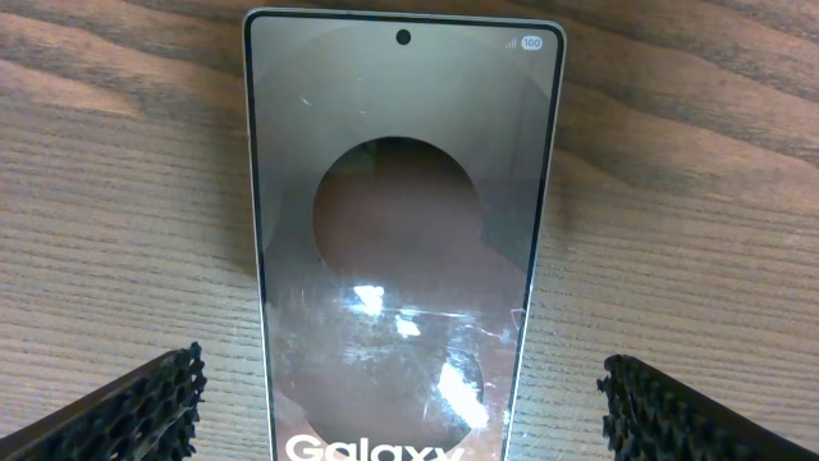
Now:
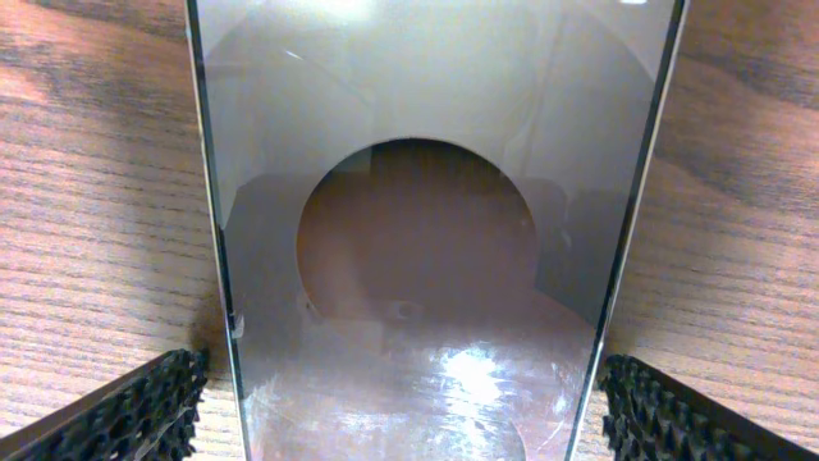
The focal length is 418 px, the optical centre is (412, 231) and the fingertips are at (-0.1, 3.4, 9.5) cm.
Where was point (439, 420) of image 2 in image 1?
[416, 350]
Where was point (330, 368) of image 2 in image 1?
[335, 313]
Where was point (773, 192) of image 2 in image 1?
[648, 176]
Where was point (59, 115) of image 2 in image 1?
[143, 125]
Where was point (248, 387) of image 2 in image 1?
[273, 327]
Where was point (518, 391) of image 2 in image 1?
[474, 324]
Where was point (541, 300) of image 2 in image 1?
[486, 251]
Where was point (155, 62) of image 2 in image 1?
[215, 87]
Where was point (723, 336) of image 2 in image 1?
[627, 285]
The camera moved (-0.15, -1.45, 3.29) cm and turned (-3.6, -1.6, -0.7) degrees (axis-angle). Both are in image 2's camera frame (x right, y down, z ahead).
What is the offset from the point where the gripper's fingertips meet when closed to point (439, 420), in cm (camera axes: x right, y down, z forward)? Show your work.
Match in image 1: (416, 350)
Lens distortion: small
Corrected for the turn = (416, 350) rotated by (3.6, 1.6, 0.7) degrees = (426, 322)
Disparity in y = 322 - 420 = -98 px
Pixels from centre = 322 - 231 = 91 px
Depth = (focal length * move down - pixels from centre * move ahead) / disparity = (418 * (-1.45) - 91 * 3.29) / (-98) = (-606.1 - 299.39) / (-98) = -905.49 / (-98) = 9.2 cm
Right of the camera = (x - centre x) * depth / focal length = (439 - 412) * 9.2 / 418 = 0.6 cm
Down from the camera = (y - centre y) * depth / focal length = (420 - 231) * 9.2 / 418 = 4.2 cm
From the fingertips = (right, down, depth) - fingertips = (0.6, 4.2, 9.2) - (-0.1, 3.4, 9.5) = (0.7, 0.8, -0.3) cm
Between the fingers? yes
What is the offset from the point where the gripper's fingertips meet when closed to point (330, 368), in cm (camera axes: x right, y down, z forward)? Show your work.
Match in image 1: (335, 313)
Lens distortion: small
Corrected for the turn = (335, 313) rotated by (3.6, 1.6, 0.7) degrees = (347, 285)
Disparity in y = 285 - 368 = -83 px
Pixels from centre = 285 - 231 = 54 px
Depth = (focal length * move down - pixels from centre * move ahead) / disparity = (418 * (-1.45) - 54 * 3.29) / (-83) = (-606.1 - 177.66) / (-83) = -783.76 / (-83) = 9.4 cm
Right of the camera = (x - centre x) * depth / focal length = (330 - 412) * 9.4 / 418 = -1.8 cm
Down from the camera = (y - centre y) * depth / focal length = (368 - 231) * 9.4 / 418 = 3.1 cm
From the fingertips = (right, down, depth) - fingertips = (-1.8, 3.1, 9.4) - (-0.1, 3.4, 9.5) = (-1.7, -0.3, -0.1) cm
Between the fingers? yes
